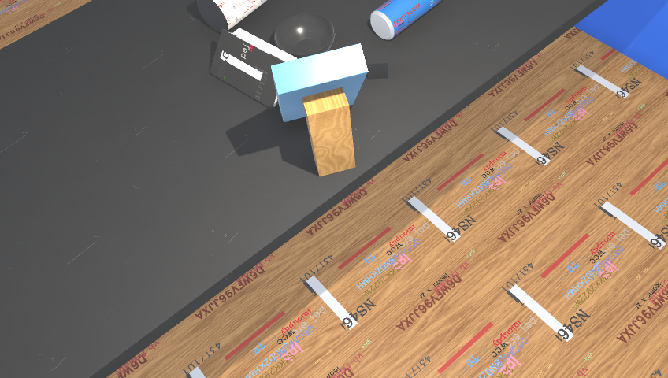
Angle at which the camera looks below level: 55 degrees
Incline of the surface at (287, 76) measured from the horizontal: 33 degrees
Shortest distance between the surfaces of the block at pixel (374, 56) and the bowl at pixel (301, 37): 6 cm
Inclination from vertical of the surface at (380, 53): 90 degrees
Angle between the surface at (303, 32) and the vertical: 52 degrees
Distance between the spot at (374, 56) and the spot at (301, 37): 15 cm
